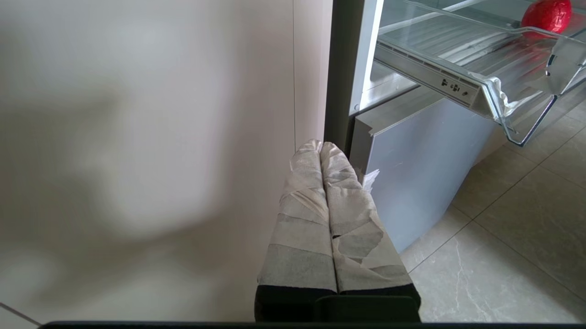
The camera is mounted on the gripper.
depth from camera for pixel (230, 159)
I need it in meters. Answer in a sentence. Measured from the camera, pixel (230, 159) is 0.469 m away.
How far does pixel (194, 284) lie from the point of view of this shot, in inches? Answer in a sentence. Seen from the camera, pixel (194, 284) lies at a depth of 24.4 in.
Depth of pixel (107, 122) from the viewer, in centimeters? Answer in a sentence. From the viewpoint of this photo, pixel (107, 122) is 32.8 cm away.
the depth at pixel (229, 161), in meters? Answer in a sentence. Measured from the camera, pixel (229, 161) is 0.470 m away.
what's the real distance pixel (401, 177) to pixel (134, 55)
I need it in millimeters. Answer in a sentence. The segment joining pixel (401, 177) and pixel (134, 55) has a length of 595 mm.
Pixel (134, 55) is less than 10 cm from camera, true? No.
